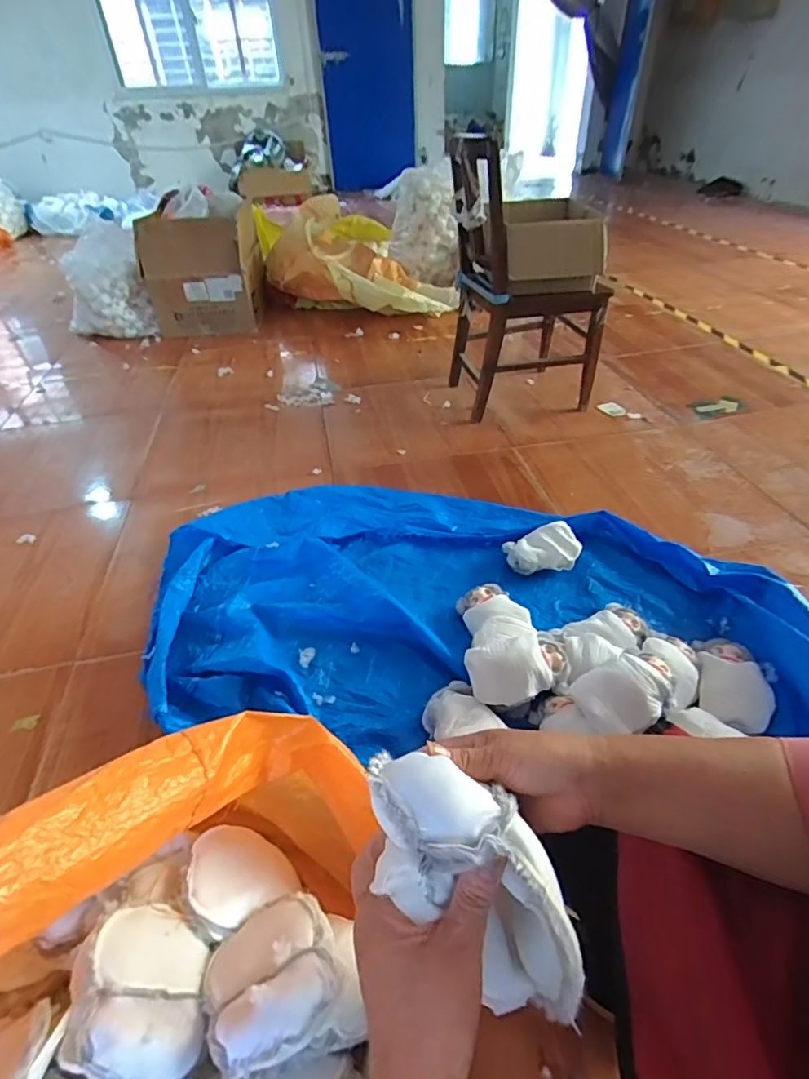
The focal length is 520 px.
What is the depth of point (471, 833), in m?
0.263
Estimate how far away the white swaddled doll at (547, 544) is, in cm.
125.6
